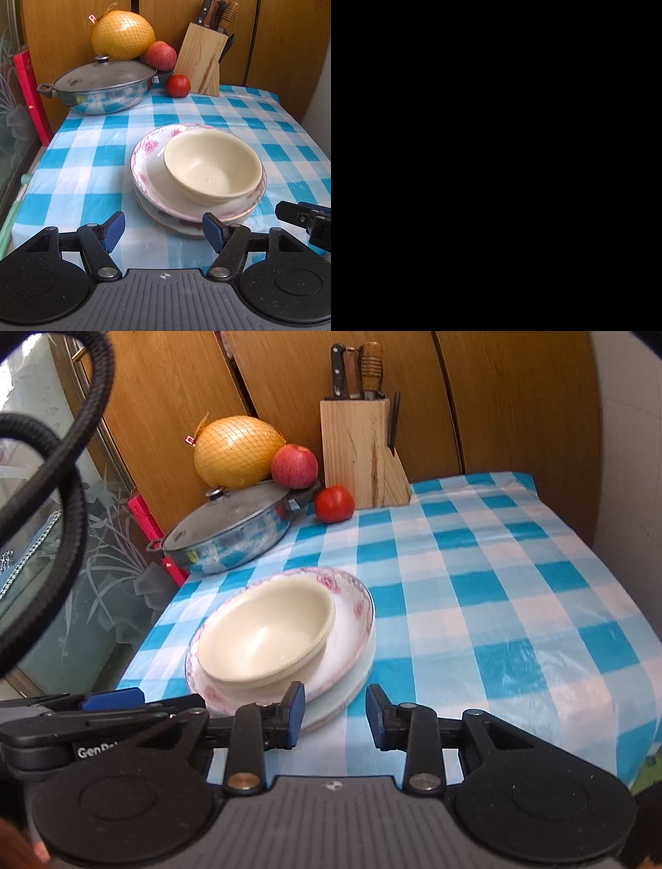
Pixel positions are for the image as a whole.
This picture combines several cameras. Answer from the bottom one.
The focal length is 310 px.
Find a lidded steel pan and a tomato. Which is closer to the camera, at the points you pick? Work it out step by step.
Lidded steel pan: at (232, 530), depth: about 43.2 cm
Tomato: at (334, 504), depth: about 49.8 cm
Comparison: 43.2 < 49.8
Closer: lidded steel pan
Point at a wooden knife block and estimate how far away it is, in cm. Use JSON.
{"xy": [358, 451], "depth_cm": 47.3}
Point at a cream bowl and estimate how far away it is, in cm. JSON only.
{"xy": [265, 635], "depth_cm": 27.8}
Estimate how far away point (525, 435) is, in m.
0.457
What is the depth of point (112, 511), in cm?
71.1
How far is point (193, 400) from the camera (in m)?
0.487
